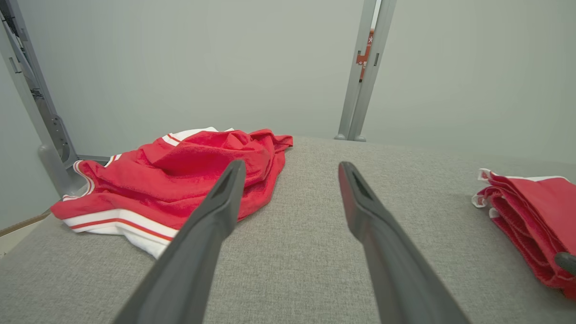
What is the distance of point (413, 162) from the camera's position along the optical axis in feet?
1.289

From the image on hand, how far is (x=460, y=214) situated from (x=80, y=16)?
0.965 m

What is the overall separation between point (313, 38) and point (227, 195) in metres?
0.654

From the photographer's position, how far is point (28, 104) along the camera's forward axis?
515 millimetres

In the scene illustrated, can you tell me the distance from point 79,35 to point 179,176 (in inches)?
26.71

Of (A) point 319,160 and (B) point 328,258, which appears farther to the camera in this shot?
(A) point 319,160

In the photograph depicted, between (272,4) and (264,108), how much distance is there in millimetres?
280

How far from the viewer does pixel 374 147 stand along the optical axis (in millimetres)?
433

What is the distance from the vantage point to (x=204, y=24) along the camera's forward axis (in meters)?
0.610

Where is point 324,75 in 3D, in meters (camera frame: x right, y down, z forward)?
(0.106, -0.255, 0.679)

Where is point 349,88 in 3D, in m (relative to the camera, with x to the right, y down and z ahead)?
(0.185, -0.222, 0.699)

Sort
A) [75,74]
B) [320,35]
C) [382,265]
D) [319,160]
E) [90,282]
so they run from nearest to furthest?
[382,265], [90,282], [319,160], [320,35], [75,74]

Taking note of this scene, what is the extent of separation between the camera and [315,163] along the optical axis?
1.180 ft

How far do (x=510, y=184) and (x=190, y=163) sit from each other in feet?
1.203

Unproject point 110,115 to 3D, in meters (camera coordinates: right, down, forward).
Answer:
(-0.592, -0.155, 0.746)

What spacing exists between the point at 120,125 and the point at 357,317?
34.92 inches

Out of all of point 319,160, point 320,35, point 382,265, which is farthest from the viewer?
point 320,35

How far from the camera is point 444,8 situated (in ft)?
1.902

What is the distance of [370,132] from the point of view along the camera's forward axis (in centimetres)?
77.3

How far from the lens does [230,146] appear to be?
0.283 meters

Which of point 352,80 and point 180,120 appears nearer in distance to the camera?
point 352,80

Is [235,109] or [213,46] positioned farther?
[235,109]

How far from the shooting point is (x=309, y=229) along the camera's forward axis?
0.818 feet
